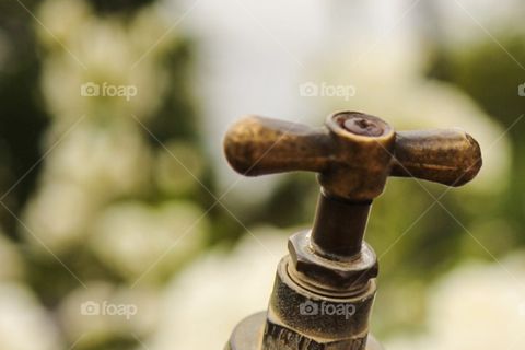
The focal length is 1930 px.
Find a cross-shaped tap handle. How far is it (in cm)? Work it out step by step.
Position in the image: (350, 152)
Edge pixels: (224, 147), (479, 160)
Size in the image = √((479 - 224)² + (160 - 147)²) = 255 px
Real size ≈ 5.7 cm
Distance from the camera = focal length · real size / size in the image = 1930 · 5.7 / 255 = 43.1 cm
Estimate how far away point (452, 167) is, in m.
0.454
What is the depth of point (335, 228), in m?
0.447
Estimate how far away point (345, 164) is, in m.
0.433
